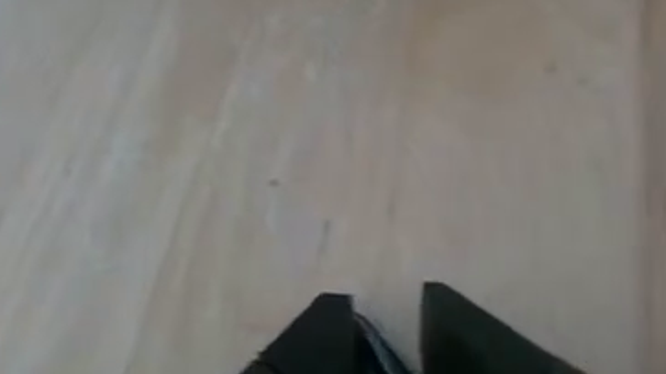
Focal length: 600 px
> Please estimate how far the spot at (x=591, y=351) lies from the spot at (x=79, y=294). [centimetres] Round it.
9 centimetres
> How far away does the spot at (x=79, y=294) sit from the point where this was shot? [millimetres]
118 millimetres
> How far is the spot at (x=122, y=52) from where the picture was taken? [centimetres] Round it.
14 centimetres
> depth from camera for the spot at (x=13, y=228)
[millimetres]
128 millimetres
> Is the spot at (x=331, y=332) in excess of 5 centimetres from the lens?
yes
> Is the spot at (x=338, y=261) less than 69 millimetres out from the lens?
no
